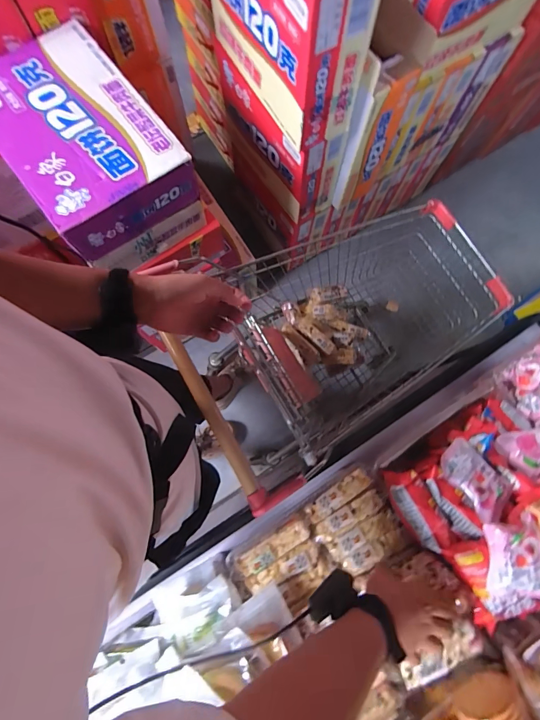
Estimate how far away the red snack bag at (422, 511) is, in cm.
57.5
